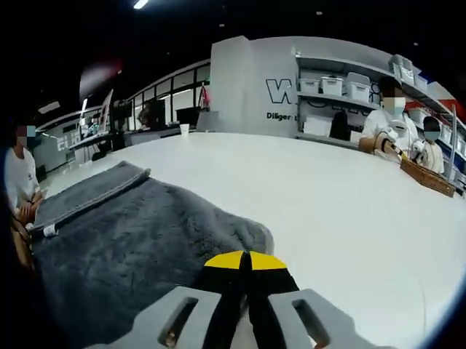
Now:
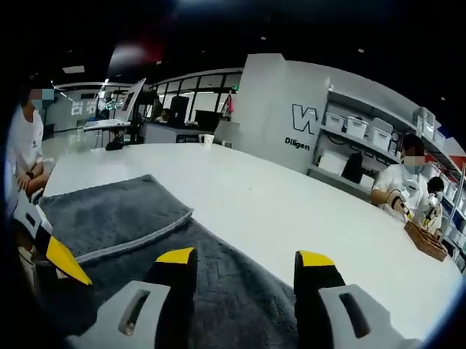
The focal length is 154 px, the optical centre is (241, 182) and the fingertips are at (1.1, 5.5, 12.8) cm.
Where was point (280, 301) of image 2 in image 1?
[203, 221]
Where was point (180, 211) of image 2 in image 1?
[141, 174]
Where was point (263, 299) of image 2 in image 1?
[184, 219]
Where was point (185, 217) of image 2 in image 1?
[140, 173]
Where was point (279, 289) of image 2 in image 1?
[208, 212]
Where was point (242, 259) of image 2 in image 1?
[179, 191]
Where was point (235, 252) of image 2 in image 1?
[175, 188]
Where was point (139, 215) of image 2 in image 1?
[109, 185]
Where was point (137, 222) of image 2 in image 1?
[107, 188]
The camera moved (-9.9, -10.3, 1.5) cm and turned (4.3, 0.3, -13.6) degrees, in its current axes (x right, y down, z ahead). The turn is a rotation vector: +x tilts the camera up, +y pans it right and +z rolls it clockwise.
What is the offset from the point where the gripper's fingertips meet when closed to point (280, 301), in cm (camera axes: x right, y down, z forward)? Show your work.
In image 1: (203, 221)
Lens distortion: too large to triangulate
Depth by eye ≈ 14.2 cm
Right of the camera ≈ 4.8 cm
Down from the camera ≈ 14.6 cm
Offset = (right, down, depth) − fingertips = (4.8, 14.6, 14.2) − (1.1, 5.5, 12.8) = (3.7, 9.1, 1.4) cm
Between the fingers? no
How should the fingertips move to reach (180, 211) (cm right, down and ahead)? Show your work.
In image 1: (141, 174)
Lens distortion: too large to triangulate
Depth by eye ≈ 27.7 cm
Right of the camera ≈ -11.7 cm
Down from the camera ≈ 5.6 cm
Offset = (right, down, depth) − fingertips = (-11.7, 5.6, 27.7) − (1.1, 5.5, 12.8) = (-12.8, 0.1, 14.9) cm
Between the fingers? no
